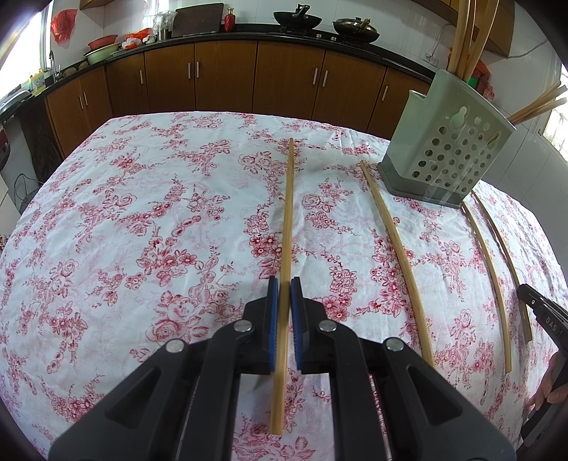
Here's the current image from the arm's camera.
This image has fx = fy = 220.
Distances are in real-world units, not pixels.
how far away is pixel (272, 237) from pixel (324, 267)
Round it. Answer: ~0.04 m
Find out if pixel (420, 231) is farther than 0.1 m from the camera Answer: Yes
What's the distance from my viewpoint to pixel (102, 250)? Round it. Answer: ~0.12 m
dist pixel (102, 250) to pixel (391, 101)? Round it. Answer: ~1.46 m
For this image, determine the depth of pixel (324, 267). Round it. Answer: ~0.14 m
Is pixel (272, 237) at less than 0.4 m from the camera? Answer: Yes
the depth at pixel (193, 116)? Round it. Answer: ~0.26 m
